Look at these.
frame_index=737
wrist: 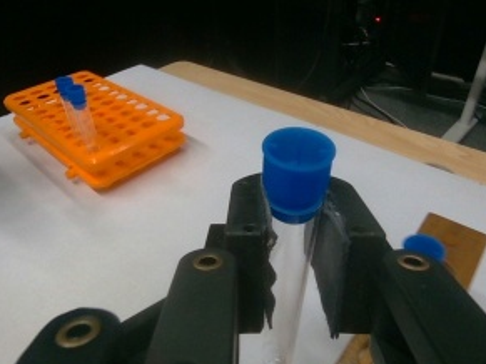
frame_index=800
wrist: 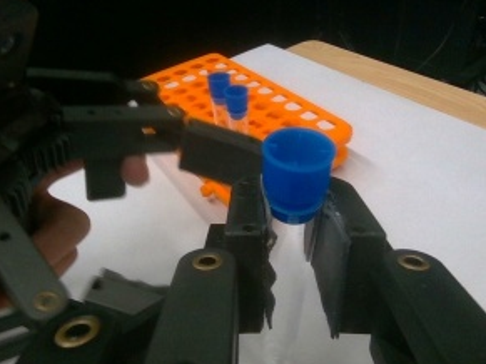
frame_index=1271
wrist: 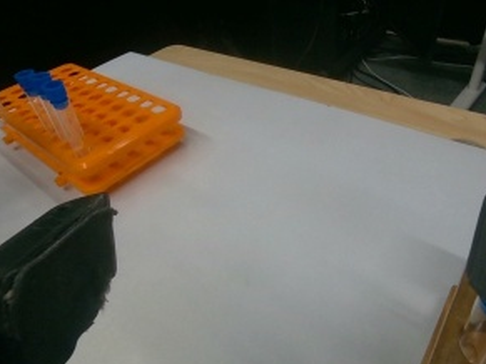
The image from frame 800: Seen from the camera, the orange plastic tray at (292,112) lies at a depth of three hundred thirty-eight millimetres.
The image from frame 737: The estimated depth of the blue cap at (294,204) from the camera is seventy millimetres.
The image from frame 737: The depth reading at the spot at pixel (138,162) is four hundred three millimetres.
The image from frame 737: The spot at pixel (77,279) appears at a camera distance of three hundred five millimetres.
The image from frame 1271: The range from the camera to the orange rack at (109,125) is three hundred sixty-six millimetres.
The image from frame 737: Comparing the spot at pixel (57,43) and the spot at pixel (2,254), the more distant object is the spot at pixel (57,43).
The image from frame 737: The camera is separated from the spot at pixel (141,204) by three hundred seventy-six millimetres.
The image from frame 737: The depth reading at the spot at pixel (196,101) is five hundred fifty-nine millimetres.
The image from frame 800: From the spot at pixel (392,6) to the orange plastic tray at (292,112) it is one thousand two hundred ninety-nine millimetres.
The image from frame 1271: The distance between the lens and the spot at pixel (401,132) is three hundred seventy-five millimetres.
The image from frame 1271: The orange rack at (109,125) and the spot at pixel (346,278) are two hundred sixty-five millimetres apart.
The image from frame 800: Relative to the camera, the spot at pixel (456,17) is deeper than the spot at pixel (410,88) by eight hundred two millimetres.
